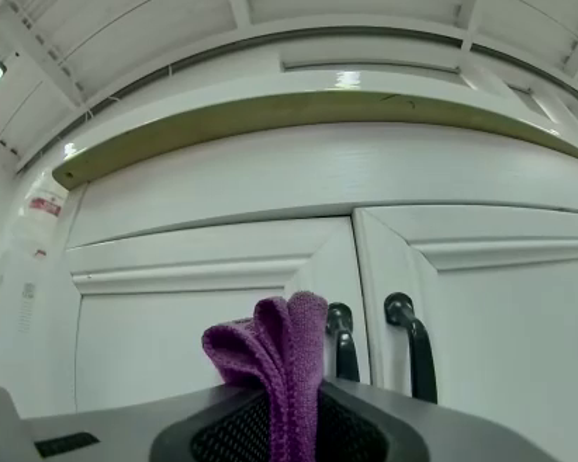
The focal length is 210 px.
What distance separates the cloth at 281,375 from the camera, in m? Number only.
0.080
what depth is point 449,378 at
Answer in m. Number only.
0.086
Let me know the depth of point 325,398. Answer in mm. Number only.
72
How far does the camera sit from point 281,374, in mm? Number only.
80
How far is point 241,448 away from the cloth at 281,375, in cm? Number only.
3.6
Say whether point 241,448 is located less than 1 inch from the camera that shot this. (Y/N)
N
